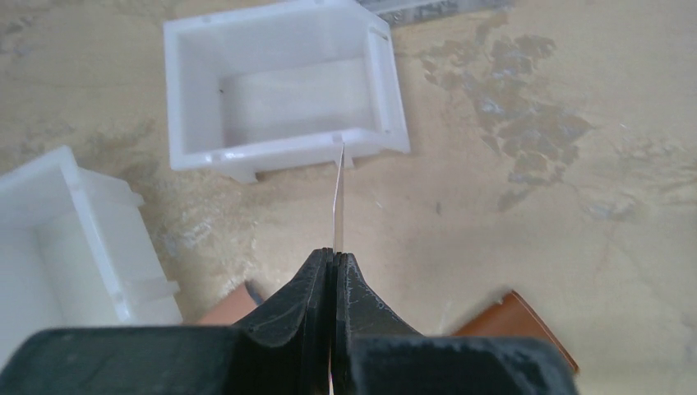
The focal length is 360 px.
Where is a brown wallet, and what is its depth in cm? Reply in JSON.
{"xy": [509, 318], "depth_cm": 28.5}
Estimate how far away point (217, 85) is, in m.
0.34
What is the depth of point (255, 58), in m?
0.33
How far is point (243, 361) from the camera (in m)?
0.04
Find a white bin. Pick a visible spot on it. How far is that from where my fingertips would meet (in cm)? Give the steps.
Where the fingertips would meet: pixel (335, 258), depth ~ 14.8 cm
White bin: pixel (283, 85), depth ~ 34.3 cm
Forward = object depth - fingertip depth = 34.3 - 14.8 = 19.5 cm
Right of the fingertips ~ -6.0 cm
Down from the fingertips ~ -13.4 cm
Straight-line distance = sqrt(forward**2 + right**2 + down**2) = sqrt(19.5**2 + (-6.0)**2 + (-13.4)**2) = 24.4 cm
